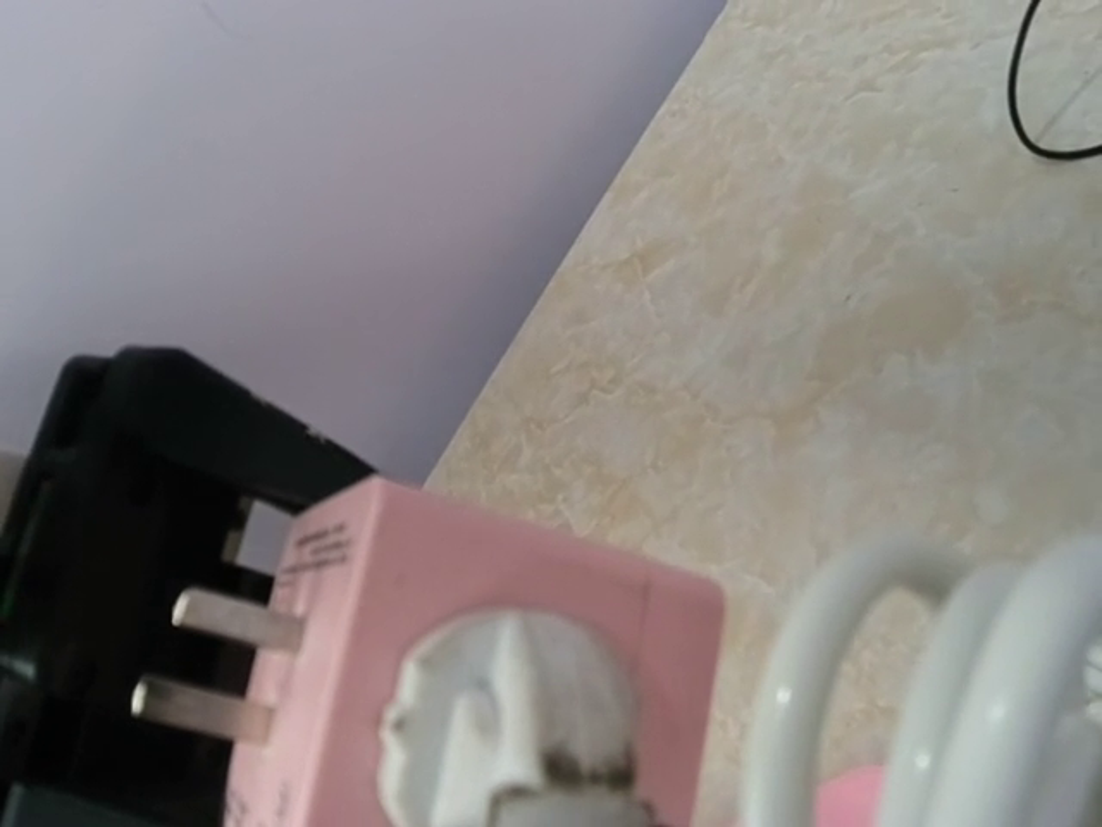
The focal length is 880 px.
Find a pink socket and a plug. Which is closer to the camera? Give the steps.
Pink socket: pixel (672, 622), depth ≈ 12.7 cm
Plug: pixel (501, 726), depth ≈ 9.8 cm
Compare the depths: 9.8 < 12.7
Answer: plug
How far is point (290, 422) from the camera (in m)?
0.157
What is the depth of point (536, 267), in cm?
68.5
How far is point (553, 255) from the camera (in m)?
0.686
